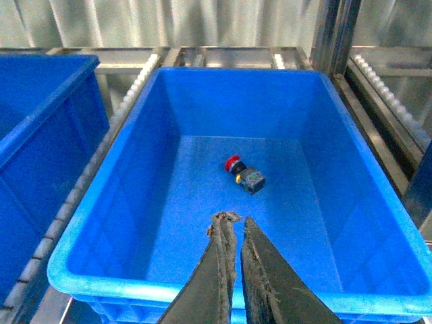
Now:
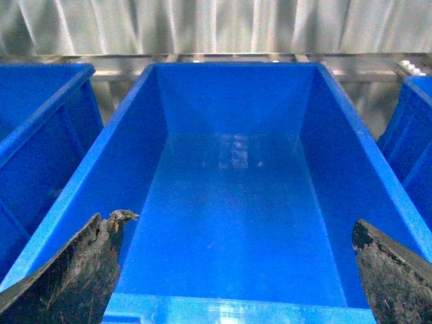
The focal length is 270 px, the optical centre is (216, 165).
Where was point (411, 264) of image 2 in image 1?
on the gripper
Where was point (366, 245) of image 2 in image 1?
on the gripper
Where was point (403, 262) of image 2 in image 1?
on the gripper
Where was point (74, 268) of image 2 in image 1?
on the gripper
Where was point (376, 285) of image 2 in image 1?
on the gripper
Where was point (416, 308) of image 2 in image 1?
on the gripper
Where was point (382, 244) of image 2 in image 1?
on the gripper
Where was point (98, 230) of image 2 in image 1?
on the gripper
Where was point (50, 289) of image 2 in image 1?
on the gripper
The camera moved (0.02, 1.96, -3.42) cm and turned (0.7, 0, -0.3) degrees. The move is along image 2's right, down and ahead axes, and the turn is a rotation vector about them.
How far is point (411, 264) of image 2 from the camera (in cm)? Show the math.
In image 1: it moves with the camera, so can't triangulate
Estimated depth ≈ 7.2 cm
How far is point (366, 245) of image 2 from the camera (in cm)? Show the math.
In image 1: it moves with the camera, so can't triangulate
Estimated depth ≈ 9.0 cm
